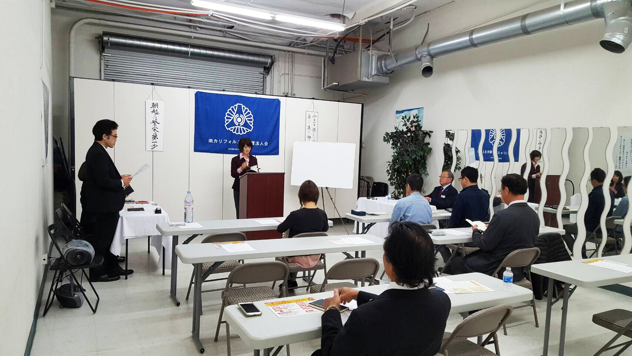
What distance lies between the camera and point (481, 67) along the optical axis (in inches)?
259

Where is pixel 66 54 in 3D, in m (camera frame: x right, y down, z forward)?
(-4.18, -2.07, 7.05)

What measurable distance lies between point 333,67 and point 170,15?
3.32 m

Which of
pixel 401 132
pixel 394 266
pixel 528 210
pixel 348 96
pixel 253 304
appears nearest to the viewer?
pixel 394 266

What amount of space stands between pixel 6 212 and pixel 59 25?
6.41m

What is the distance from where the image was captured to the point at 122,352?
2.88 meters

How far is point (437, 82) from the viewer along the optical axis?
24.3ft

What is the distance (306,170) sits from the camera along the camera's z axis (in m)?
7.65

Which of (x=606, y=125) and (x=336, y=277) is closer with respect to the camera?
(x=336, y=277)

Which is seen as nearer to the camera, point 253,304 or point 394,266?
point 394,266

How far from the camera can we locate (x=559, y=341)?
3.27 metres

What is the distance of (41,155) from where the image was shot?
3812mm

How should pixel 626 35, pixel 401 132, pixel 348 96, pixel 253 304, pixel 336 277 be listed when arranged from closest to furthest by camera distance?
pixel 253 304
pixel 336 277
pixel 626 35
pixel 401 132
pixel 348 96

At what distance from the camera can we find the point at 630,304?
14.0ft

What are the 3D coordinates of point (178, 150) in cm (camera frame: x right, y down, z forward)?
(-227, -45, 694)

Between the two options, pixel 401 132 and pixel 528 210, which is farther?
pixel 401 132

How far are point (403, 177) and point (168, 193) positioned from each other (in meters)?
4.07

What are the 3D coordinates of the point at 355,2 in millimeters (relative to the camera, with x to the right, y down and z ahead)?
(664, -2926, 7008)

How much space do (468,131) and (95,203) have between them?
512 centimetres

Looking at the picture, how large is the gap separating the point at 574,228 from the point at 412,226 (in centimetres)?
431

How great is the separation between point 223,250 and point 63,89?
18.6 ft

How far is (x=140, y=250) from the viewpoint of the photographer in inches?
228

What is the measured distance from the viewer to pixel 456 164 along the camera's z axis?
6.65 metres
